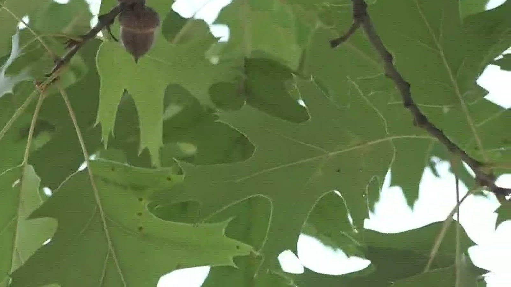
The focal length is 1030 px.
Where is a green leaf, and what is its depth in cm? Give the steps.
Location: (298, 163)
Edges: (162, 201), (426, 135)
Apparent size = √((426 - 162)² + (201 - 135)²) = 272 px
Actual size ≈ 11.3 cm
Distance = focal length · actual size / apparent size = 1030 · 11.3 / 272 = 42.8 cm
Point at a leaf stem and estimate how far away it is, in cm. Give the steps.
Location: (33, 127)
Edges: (22, 169), (43, 89)
Apparent size = √((43 - 22)² + (169 - 89)²) = 83 px
Actual size ≈ 3.7 cm
Distance = focal length · actual size / apparent size = 1030 · 3.7 / 83 = 45.9 cm
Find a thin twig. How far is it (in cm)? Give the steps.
Location: (457, 228)
Edges: (456, 157), (457, 286)
Apparent size = √((457 - 456)² + (286 - 157)²) = 129 px
Actual size ≈ 5.3 cm
Distance = focal length · actual size / apparent size = 1030 · 5.3 / 129 = 42.3 cm
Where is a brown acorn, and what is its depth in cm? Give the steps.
Location: (138, 29)
Edges: (135, 60), (142, 6)
Apparent size = √((142 - 135)² + (60 - 6)²) = 54 px
Actual size ≈ 2.3 cm
Distance = focal length · actual size / apparent size = 1030 · 2.3 / 54 = 43.9 cm
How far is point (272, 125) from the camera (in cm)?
42.7
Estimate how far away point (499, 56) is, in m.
0.450
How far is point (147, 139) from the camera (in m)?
0.461
